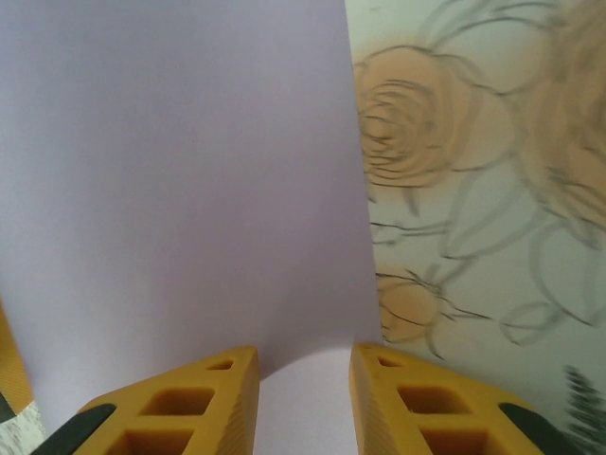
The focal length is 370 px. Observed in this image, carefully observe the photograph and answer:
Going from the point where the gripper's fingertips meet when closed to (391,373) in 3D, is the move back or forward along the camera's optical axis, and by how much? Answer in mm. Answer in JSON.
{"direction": "back", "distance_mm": 19}

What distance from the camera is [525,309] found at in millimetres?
67

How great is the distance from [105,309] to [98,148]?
2.46 inches

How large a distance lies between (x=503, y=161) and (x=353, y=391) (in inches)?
2.50

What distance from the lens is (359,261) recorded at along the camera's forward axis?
0.08 meters

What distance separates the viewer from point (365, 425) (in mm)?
77

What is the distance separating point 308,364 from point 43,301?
132 millimetres

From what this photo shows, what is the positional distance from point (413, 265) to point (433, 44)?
42 millimetres

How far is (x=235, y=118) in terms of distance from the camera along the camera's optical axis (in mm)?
86

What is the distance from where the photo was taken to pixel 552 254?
0.06 meters

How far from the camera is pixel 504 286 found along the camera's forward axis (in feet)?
0.22

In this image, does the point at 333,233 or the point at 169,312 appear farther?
the point at 169,312

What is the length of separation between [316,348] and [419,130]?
0.06 meters

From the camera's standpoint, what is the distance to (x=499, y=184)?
6.4 centimetres

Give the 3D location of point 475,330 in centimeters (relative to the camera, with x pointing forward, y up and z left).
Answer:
(7.4, -2.1, -3.4)

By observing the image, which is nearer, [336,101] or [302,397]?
[336,101]

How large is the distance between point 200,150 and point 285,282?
1.56 inches

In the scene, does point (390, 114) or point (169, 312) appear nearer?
point (390, 114)

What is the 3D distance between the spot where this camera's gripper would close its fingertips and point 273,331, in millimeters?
12

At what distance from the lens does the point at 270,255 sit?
92 millimetres

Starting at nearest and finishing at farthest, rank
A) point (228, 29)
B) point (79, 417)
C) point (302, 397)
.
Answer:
point (79, 417)
point (228, 29)
point (302, 397)

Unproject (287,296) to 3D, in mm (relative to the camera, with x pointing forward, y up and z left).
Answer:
(93, -17, 4)

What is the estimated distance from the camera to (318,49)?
7.4 cm

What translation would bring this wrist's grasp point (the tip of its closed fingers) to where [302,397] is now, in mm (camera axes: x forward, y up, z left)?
(9, -13, 1)

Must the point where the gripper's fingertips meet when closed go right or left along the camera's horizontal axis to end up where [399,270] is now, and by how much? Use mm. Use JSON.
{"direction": "right", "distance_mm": 20}

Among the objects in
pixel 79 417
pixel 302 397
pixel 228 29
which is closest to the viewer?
pixel 79 417

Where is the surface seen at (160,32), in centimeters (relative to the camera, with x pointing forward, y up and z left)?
(9.2, 4.8, 3.6)
